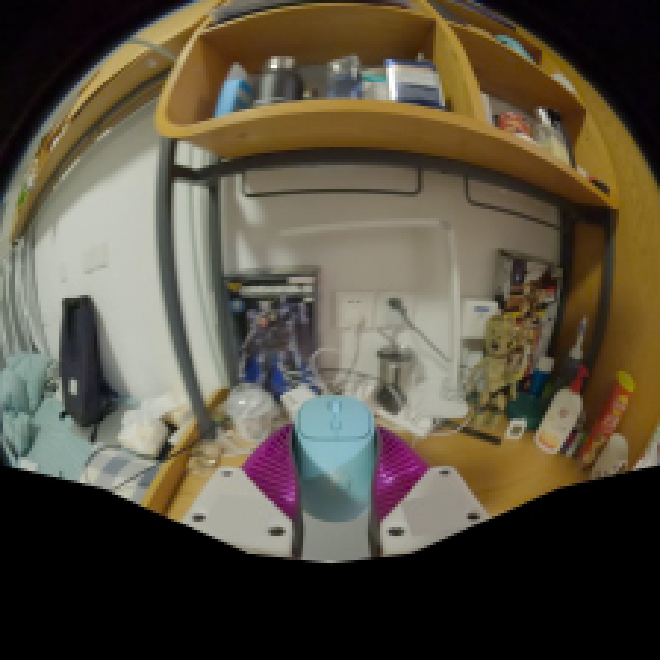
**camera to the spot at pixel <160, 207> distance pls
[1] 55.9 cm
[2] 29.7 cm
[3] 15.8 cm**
[2]

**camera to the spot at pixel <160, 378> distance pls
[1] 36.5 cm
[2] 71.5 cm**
[2]

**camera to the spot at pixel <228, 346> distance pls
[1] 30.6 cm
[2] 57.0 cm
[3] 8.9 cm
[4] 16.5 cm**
[2]

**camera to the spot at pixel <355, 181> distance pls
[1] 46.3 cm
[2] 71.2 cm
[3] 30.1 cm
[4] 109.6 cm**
[1]

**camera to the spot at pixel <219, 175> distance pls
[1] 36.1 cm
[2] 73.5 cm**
[1]

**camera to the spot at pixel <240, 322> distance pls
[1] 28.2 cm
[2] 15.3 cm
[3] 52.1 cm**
[3]

